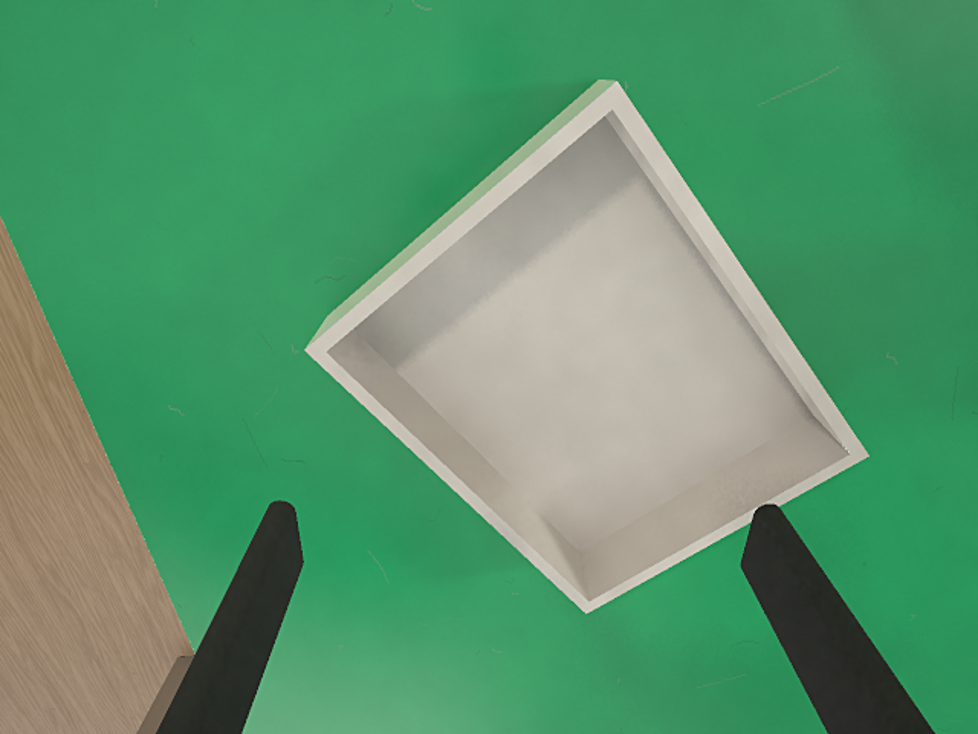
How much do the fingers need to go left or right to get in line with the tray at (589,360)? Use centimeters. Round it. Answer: 3 centimeters to the right.
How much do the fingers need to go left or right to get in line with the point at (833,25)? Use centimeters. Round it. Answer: 10 centimeters to the right.
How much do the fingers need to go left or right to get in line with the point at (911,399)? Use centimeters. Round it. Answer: 16 centimeters to the right.
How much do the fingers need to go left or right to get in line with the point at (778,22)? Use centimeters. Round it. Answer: 8 centimeters to the right.
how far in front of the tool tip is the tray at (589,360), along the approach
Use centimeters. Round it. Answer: 11 centimeters.
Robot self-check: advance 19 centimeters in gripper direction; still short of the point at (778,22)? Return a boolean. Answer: False
